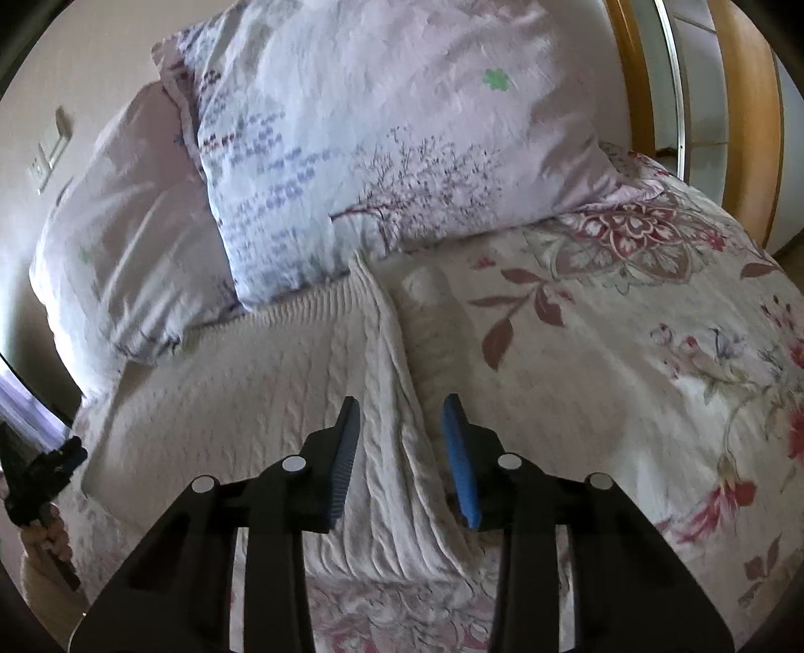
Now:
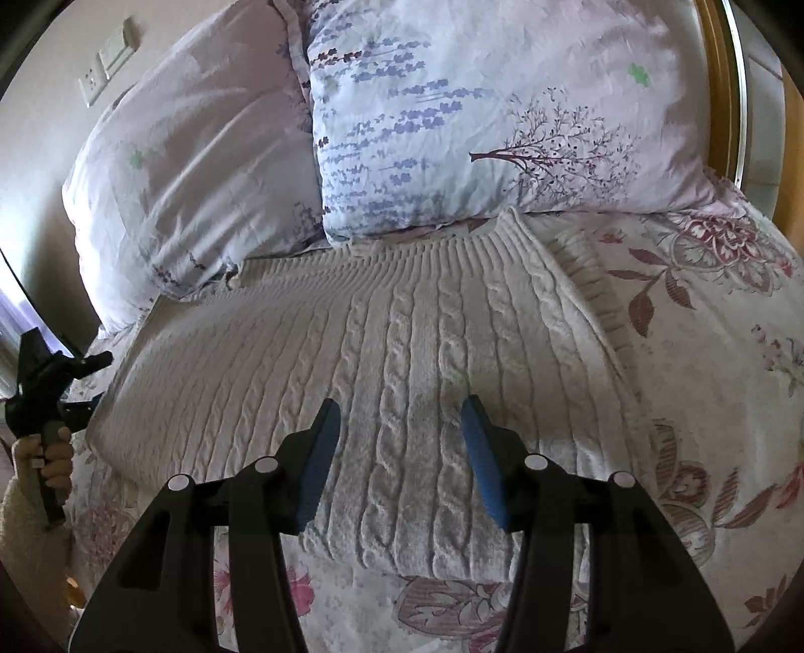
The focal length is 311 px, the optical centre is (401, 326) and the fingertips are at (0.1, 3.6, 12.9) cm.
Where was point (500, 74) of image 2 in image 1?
[344, 129]
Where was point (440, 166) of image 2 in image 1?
[307, 231]
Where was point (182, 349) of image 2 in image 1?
[155, 407]
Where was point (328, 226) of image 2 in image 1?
[240, 295]
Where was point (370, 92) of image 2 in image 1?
[244, 174]
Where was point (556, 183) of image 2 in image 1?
[415, 222]
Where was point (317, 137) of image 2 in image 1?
[216, 219]
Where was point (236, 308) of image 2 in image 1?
[188, 369]
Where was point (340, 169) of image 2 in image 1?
[235, 247]
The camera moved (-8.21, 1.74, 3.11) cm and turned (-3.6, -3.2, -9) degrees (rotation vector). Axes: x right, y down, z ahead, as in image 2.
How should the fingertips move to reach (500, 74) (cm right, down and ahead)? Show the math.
Same point in image 1: (344, 129)
Lens distortion: too large to triangulate
Depth ≈ 16.7 cm
Right of the camera ≈ 7.4 cm
Down from the camera ≈ -19.0 cm
Offset = (right, down, depth) − fingertips = (7.4, -19.0, 16.7) − (0.1, 3.6, 12.9) = (7.3, -22.6, 3.8) cm
Would the fingertips close on that exact spot? no
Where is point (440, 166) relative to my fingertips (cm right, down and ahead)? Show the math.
Same point in image 1: (307, 231)
Lens distortion: too large to triangulate
Depth ≈ 21.7 cm
Right of the camera ≈ 3.0 cm
Down from the camera ≈ -12.5 cm
Offset = (right, down, depth) − fingertips = (3.0, -12.5, 21.7) − (0.1, 3.6, 12.9) = (2.9, -16.1, 8.8) cm
Would the fingertips close on that exact spot? no
